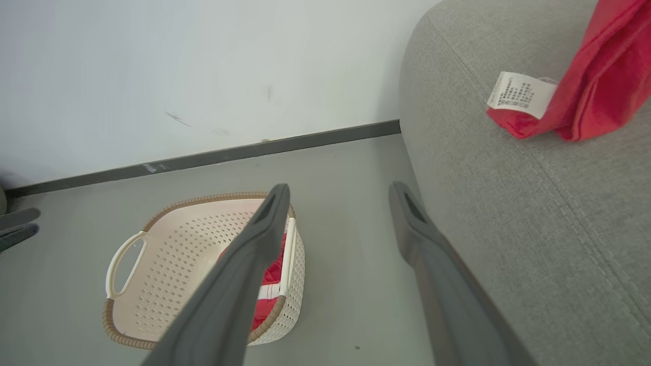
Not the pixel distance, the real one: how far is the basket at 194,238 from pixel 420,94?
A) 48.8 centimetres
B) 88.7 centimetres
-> A)
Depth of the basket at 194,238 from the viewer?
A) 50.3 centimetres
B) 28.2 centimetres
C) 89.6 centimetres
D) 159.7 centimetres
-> A)
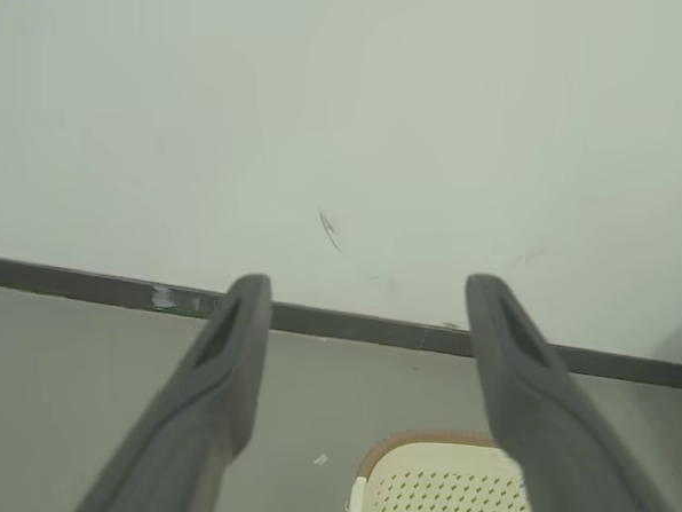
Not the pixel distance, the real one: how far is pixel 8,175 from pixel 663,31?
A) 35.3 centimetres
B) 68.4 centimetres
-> B)
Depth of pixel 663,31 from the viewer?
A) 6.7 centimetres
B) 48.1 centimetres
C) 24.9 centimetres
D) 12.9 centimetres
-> B)
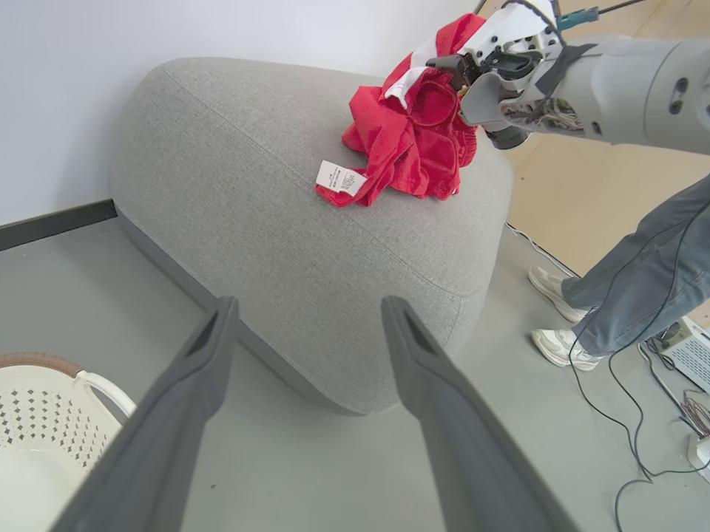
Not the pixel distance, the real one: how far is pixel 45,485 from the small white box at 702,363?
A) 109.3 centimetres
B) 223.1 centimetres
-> B)
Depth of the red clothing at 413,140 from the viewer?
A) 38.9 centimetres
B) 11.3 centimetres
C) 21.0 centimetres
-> A)
